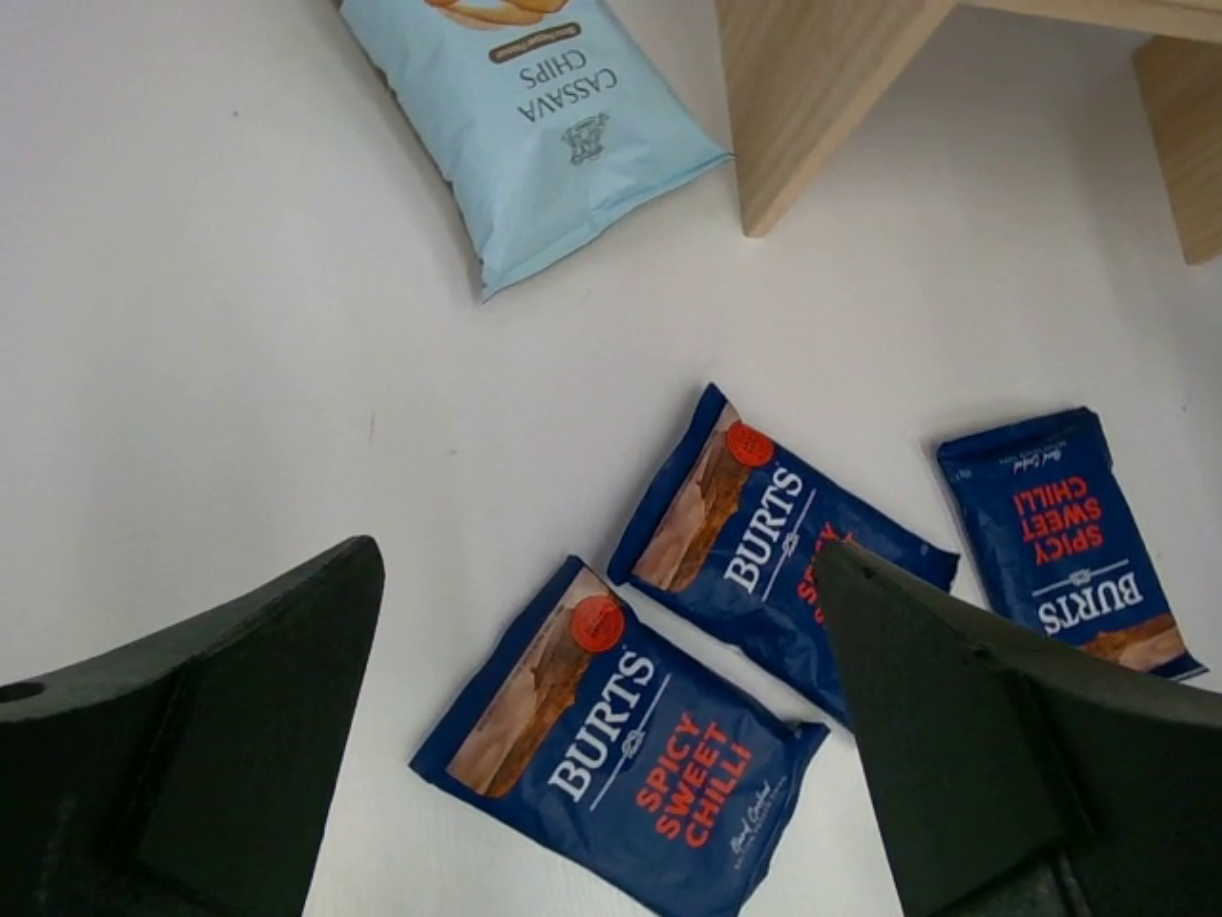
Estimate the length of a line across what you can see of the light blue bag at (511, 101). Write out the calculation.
Real size ≈ 13.8 cm
Endpoints: (426, 144), (633, 40)
Size in pixels = √((633 − 426)² + (144 − 40)²) = 232 px
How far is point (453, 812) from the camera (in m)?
0.380
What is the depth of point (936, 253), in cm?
53.6
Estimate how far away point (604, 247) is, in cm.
47.5
